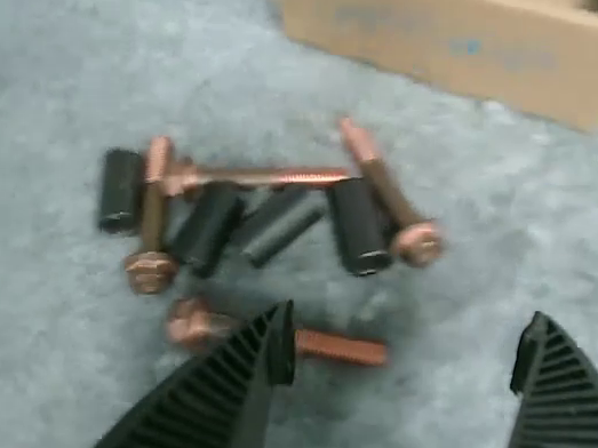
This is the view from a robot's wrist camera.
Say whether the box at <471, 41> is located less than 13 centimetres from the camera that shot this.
no
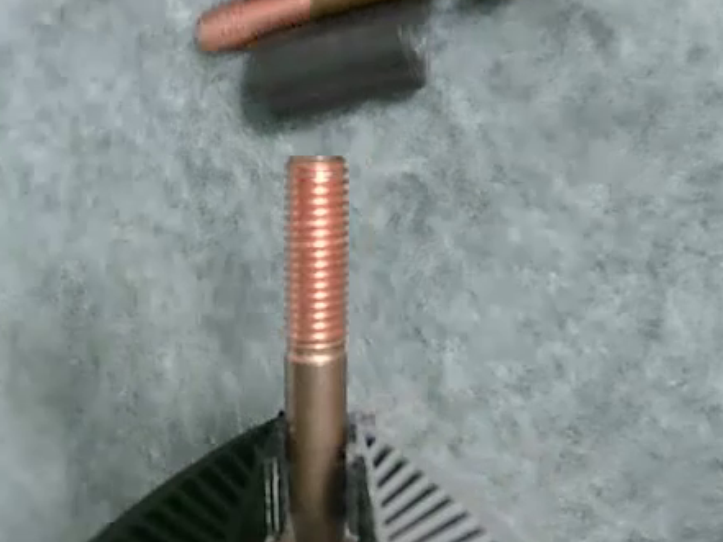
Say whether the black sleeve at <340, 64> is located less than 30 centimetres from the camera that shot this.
yes
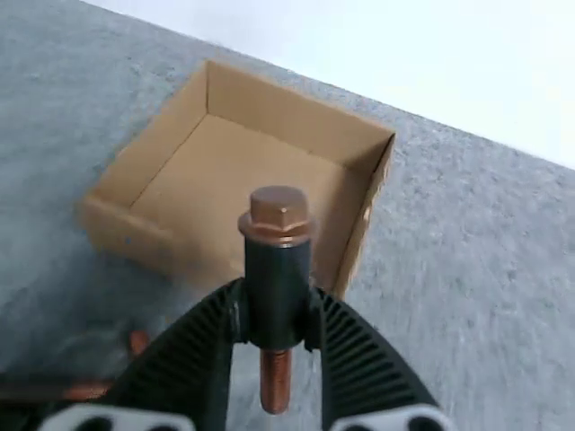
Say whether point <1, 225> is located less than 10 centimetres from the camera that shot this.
no
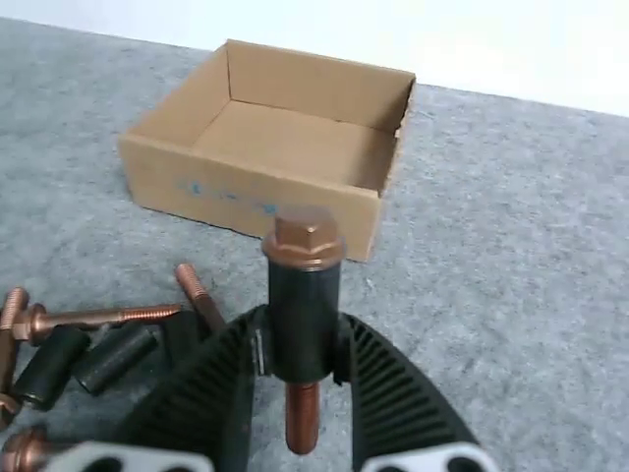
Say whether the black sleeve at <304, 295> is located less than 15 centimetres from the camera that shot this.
yes
